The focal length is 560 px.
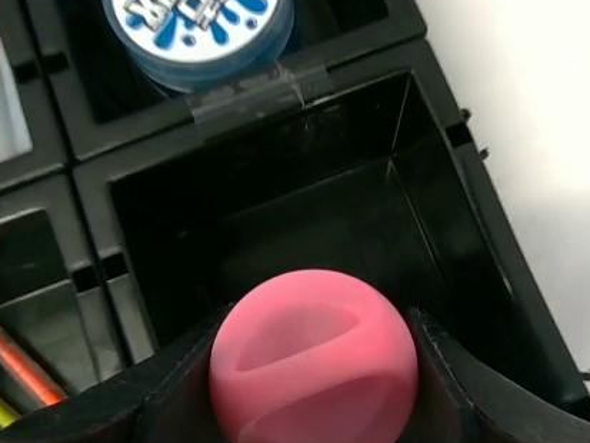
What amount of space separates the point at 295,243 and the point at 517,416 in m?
0.173

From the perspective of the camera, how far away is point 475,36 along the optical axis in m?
0.262

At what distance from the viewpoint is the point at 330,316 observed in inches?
4.21

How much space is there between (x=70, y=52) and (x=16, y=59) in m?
0.017

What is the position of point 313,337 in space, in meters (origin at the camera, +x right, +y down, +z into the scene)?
(0.004, 0.022, 0.105)

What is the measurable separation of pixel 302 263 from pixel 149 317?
0.090 meters

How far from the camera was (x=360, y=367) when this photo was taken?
102 millimetres

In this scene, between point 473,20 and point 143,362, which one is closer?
point 143,362

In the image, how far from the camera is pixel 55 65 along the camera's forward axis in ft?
0.623

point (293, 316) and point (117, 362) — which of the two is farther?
point (117, 362)

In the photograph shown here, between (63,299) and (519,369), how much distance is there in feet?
0.618

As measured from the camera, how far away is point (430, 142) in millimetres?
183

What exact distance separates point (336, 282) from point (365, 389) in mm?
22

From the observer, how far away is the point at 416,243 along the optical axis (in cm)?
23.9

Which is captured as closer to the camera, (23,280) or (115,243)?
(115,243)

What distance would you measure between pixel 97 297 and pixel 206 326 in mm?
55

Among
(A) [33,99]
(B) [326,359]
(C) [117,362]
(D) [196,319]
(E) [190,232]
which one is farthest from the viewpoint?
(E) [190,232]

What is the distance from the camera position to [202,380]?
10.7 cm

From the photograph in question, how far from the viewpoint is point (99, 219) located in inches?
6.84

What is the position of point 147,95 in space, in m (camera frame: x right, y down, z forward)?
(-0.055, -0.048, 0.221)

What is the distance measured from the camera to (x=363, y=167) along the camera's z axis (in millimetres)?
248

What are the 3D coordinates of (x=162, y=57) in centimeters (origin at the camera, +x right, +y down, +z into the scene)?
(-4.3, -5.4, 19.2)

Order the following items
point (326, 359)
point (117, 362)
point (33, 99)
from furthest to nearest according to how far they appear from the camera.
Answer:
point (33, 99) > point (117, 362) > point (326, 359)
